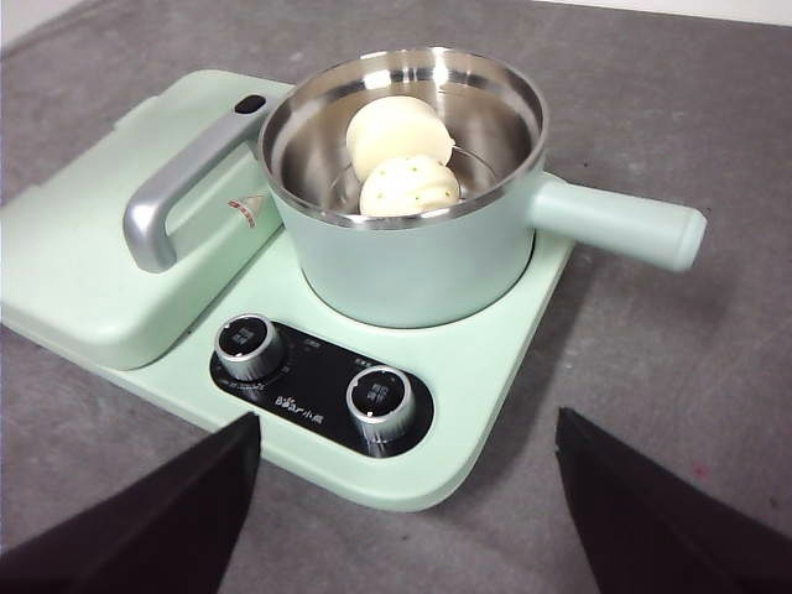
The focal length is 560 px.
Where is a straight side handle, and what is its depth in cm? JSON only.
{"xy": [618, 222], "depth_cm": 27.1}
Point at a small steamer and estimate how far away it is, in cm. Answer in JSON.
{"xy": [420, 255], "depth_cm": 27.4}
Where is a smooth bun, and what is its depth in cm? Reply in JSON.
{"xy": [394, 128], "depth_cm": 33.2}
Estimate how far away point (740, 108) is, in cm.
50.5
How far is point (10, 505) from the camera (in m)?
0.335
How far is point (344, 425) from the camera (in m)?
0.282
